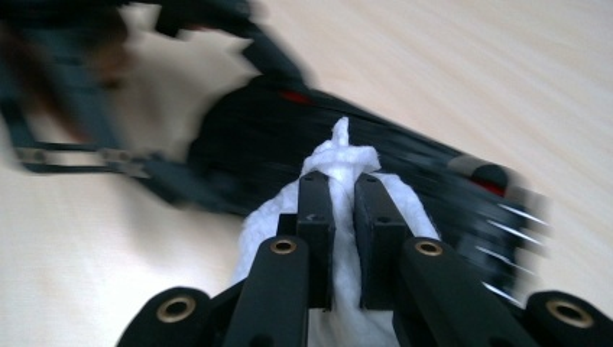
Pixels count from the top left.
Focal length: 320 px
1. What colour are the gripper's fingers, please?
Black
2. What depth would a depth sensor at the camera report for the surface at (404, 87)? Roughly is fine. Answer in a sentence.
The surface at (404, 87) has a depth from the camera of 0.20 metres.
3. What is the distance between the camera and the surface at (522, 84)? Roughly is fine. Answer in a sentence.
In camera coordinates, the surface at (522, 84) has a depth of 0.21 metres.
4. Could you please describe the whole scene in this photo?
Two black gripper fingers are holding a crumpled piece of soft white material in the foreground. Behind it, a blurry black mechanical device with some red parts and silvery prongs is over a pale, wood-like surface.
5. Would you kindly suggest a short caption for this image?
Gripper holding crumpled white material
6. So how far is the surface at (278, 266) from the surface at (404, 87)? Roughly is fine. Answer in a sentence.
A straight line from the surface at (278, 266) to the surface at (404, 87) would be 0.18 metres long.
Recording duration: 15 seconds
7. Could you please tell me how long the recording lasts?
The recording lasts 15 seconds.
